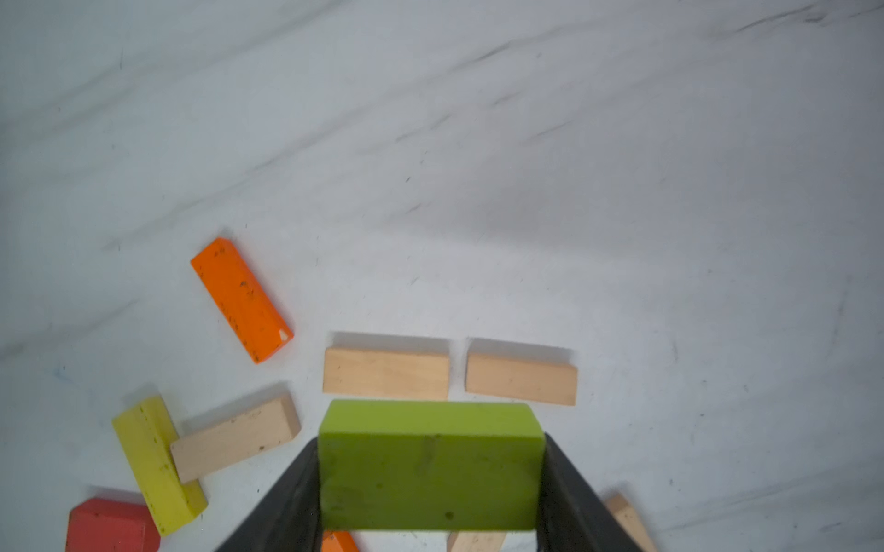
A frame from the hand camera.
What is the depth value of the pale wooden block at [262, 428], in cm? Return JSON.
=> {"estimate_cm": 21.9}
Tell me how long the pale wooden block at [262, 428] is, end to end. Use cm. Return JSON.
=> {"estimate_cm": 9.2}
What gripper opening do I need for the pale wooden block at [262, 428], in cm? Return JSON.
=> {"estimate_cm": 2.8}
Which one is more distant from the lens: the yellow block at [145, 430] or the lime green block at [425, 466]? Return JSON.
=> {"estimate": "yellow block"}
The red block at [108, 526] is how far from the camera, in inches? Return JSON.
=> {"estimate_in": 8.8}
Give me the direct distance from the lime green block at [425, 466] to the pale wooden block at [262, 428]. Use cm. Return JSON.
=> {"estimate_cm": 19.0}
